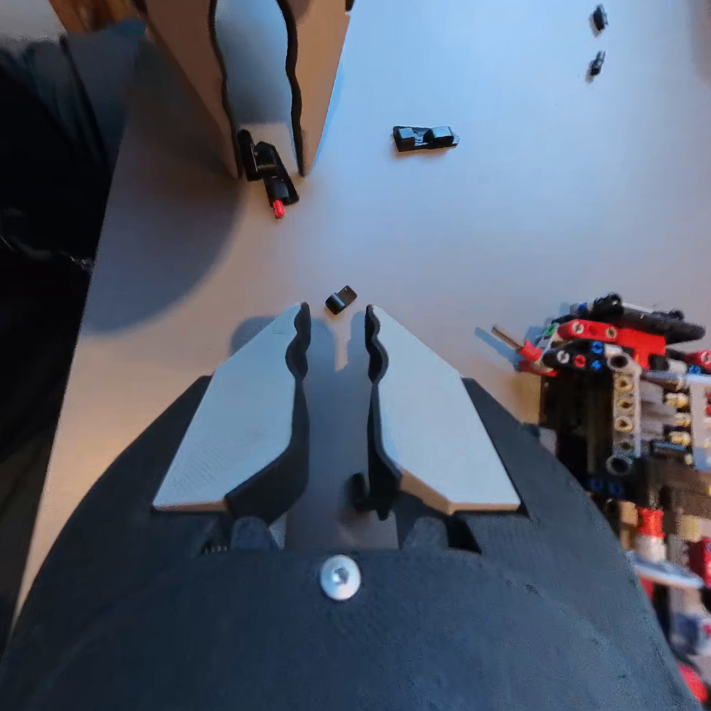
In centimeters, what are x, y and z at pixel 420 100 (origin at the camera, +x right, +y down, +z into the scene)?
(3.7, -15.1, 19.8)

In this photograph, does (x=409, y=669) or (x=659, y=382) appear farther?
(x=659, y=382)

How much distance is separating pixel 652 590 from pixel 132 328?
25.8 cm

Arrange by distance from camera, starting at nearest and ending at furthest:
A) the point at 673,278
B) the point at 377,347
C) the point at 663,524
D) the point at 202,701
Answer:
the point at 202,701 < the point at 377,347 < the point at 663,524 < the point at 673,278

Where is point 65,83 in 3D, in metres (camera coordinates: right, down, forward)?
(-0.252, -0.236, 0.273)

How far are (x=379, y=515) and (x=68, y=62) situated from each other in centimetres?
43.9

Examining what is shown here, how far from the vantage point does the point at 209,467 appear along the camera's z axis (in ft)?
0.227

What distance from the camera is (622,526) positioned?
0.462ft

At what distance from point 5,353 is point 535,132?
32.6cm

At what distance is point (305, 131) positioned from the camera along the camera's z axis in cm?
15.3

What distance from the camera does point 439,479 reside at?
7.0cm

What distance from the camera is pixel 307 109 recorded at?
0.479 feet

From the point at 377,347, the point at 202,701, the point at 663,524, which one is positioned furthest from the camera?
the point at 663,524

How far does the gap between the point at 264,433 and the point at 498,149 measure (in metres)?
0.213

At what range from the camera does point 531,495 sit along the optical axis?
0.225 feet

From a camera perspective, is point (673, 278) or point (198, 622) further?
point (673, 278)

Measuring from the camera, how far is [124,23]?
11.85 inches

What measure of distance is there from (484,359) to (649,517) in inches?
3.24

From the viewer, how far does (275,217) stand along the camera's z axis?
6.65 inches

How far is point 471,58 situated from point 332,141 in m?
0.112

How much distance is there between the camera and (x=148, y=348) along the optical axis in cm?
14.8

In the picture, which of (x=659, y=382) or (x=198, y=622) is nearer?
(x=198, y=622)

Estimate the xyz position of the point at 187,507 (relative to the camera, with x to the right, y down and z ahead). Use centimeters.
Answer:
(-3.1, 2.8, 6.2)
